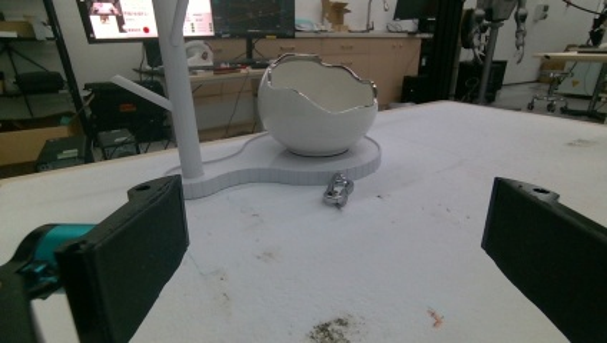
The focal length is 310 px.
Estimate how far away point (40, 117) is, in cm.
222.2
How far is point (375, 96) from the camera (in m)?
0.346
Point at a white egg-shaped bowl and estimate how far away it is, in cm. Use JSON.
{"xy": [334, 122], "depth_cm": 30.9}
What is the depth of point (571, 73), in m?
3.630
